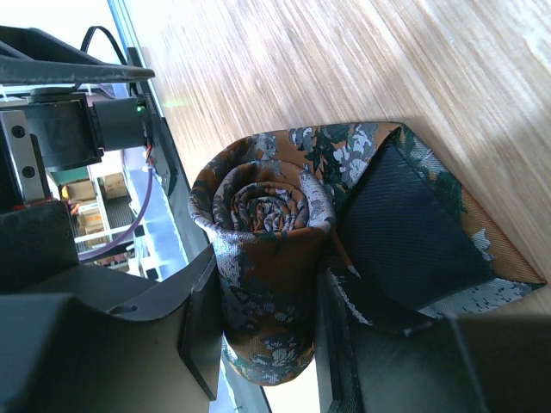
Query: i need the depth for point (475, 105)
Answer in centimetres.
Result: It's roughly 8.7 cm from the lens.
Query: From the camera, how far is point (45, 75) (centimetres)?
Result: Roughly 11.6 cm from the viewpoint.
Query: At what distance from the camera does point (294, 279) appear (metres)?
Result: It's roughly 0.108 m from the lens.
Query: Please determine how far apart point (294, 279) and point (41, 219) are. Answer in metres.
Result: They're about 0.141 m apart.
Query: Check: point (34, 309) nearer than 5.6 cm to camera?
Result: yes
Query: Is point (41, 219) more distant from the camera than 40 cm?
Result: no
